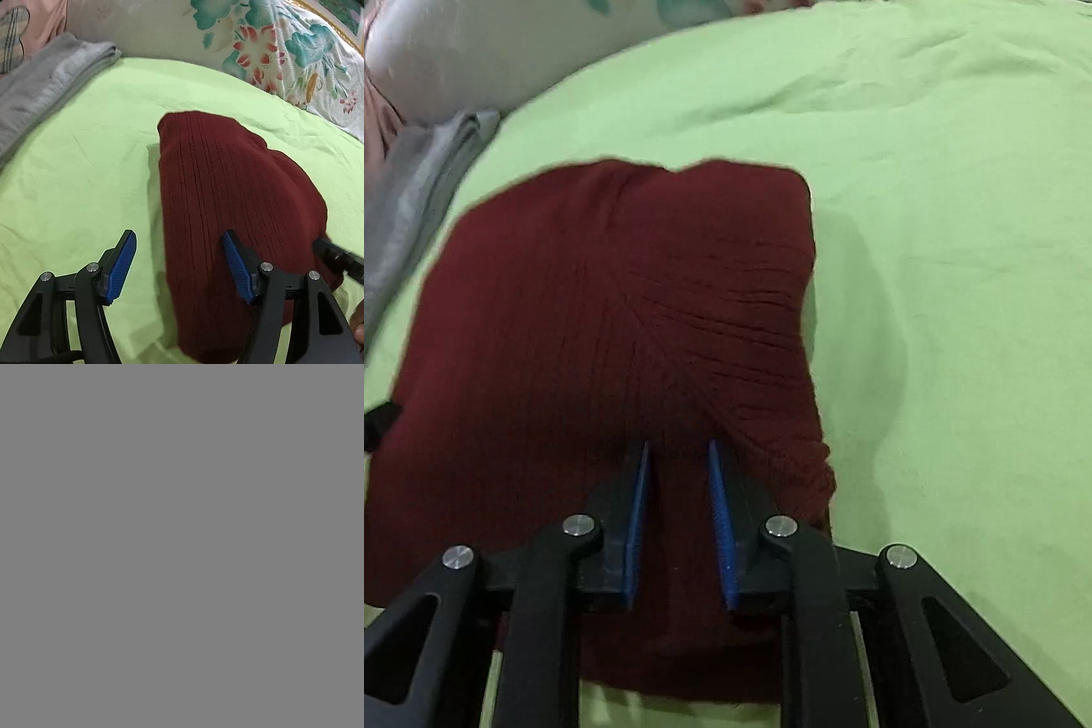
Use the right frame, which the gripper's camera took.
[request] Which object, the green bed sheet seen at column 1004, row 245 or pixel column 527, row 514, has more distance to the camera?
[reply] The green bed sheet seen at column 1004, row 245.
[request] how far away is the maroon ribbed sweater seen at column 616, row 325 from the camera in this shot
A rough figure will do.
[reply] 0.13 metres.
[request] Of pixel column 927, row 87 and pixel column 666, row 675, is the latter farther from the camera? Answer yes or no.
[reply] No.
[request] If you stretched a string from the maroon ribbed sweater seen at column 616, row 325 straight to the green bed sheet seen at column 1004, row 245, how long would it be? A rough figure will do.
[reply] 0.17 metres.
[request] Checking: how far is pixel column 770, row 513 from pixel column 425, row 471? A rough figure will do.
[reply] 0.14 metres.
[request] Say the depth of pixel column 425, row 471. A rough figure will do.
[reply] 0.12 metres.
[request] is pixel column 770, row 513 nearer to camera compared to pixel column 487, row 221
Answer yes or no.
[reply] Yes.
